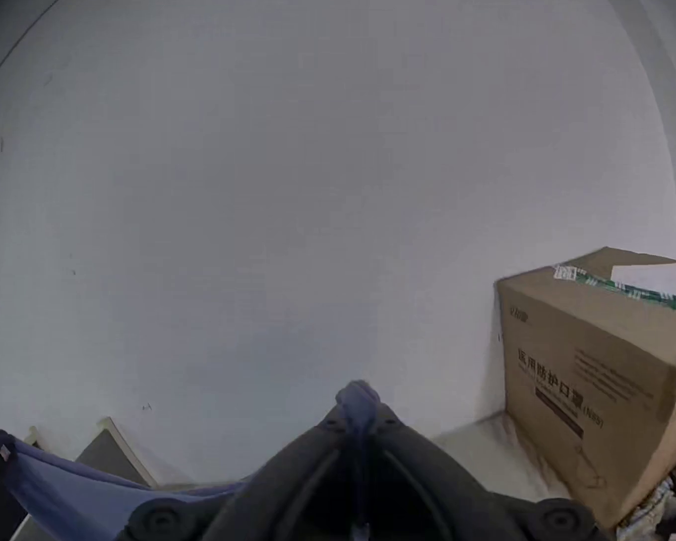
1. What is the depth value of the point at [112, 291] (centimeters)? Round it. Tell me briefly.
The point at [112, 291] has a depth from the camera of 73 centimeters.
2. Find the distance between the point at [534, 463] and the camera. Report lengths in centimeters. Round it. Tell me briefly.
From the viewpoint of this photo, the point at [534, 463] is 55 centimeters away.
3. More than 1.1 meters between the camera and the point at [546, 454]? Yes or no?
no
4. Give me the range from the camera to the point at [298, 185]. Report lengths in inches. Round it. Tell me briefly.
Along the camera's viewing axis, the point at [298, 185] is 27 inches out.
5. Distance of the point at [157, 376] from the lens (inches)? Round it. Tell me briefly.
The point at [157, 376] is at a depth of 31 inches.
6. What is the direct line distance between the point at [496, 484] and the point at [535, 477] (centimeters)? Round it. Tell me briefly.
Straight-line distance, the point at [496, 484] to the point at [535, 477]: 12 centimeters.
